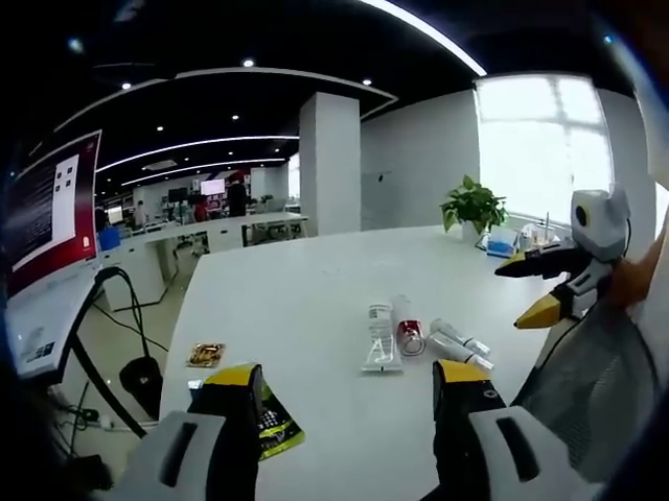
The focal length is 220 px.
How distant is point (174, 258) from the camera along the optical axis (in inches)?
106.27

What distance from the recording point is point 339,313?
1.488 ft

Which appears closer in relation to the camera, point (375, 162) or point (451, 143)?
point (451, 143)

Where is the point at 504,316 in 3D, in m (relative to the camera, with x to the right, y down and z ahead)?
(0.357, 0.116, 0.392)

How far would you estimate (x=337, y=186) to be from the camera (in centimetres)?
292.4

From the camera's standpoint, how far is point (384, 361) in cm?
29.9

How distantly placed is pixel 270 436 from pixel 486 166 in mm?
2951

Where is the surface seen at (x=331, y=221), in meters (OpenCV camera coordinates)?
(-0.183, -0.599, 3.031)

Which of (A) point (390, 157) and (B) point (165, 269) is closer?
(B) point (165, 269)

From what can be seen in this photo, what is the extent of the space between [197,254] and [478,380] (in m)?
4.845

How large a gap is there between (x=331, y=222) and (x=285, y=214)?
2.150 feet

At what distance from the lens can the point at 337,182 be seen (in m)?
2.906

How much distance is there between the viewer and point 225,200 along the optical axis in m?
4.274

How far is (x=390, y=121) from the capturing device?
3.130 meters

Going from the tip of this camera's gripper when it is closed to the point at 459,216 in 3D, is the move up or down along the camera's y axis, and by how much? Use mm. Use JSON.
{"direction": "up", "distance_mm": 324}

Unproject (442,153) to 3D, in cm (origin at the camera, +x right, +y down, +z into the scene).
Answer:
(132.1, -150.4, 251.4)

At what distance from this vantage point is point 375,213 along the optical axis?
12.585 ft

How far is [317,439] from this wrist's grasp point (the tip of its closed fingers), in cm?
15.4

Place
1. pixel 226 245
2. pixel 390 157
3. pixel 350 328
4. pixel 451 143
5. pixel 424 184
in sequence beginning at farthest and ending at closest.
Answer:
pixel 390 157 > pixel 424 184 > pixel 451 143 > pixel 226 245 > pixel 350 328

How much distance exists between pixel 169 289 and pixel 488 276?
10.534 ft

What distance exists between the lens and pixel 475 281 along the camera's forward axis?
0.594 metres

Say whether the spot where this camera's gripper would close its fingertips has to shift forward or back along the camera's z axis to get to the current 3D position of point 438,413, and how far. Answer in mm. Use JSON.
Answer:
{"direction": "back", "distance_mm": 50}

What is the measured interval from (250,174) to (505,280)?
19.838 feet

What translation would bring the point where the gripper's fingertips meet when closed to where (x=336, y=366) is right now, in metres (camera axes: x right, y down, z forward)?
(-0.011, 0.101, 0.179)

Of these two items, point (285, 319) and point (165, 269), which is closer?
point (285, 319)

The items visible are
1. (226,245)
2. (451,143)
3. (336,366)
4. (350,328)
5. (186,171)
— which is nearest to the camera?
(336,366)

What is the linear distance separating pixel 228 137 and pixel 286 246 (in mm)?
4586
